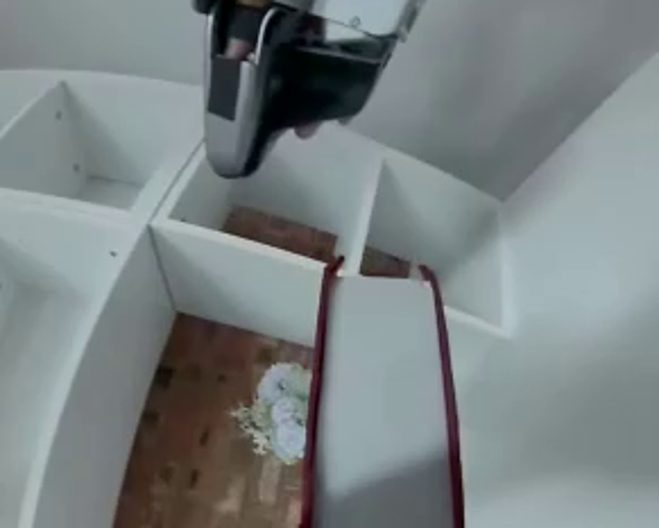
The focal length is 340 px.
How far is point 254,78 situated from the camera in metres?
0.206

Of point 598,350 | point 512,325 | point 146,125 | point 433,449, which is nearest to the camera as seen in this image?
point 433,449

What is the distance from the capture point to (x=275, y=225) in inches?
33.56

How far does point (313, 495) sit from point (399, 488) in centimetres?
2.5

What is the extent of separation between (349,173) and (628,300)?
1.601 feet

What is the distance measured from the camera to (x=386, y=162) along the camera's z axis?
61.1cm

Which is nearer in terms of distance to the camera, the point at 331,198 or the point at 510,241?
the point at 510,241

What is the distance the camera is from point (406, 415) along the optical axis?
9.3cm

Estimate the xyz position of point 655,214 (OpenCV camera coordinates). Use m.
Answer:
(0.346, -0.085, 0.294)

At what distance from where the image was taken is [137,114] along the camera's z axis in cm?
61.3

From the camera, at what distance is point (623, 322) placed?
0.931 feet

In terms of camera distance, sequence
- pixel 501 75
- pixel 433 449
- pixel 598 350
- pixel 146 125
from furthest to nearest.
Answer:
pixel 146 125 > pixel 501 75 > pixel 598 350 > pixel 433 449

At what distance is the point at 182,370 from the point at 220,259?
0.950ft

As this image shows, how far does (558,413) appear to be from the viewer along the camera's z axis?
1.032 ft

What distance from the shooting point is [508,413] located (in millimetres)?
393

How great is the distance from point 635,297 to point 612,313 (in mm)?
32

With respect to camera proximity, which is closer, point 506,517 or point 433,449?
point 433,449

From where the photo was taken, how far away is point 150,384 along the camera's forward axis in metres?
0.528

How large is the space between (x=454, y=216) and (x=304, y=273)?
36.5 cm

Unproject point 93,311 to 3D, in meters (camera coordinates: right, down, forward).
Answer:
(-0.248, 0.034, 0.336)

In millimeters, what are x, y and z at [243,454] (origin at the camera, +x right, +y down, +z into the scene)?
(-166, 329, 547)

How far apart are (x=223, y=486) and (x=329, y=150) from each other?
2.009 ft

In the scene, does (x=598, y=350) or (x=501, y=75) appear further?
(x=501, y=75)
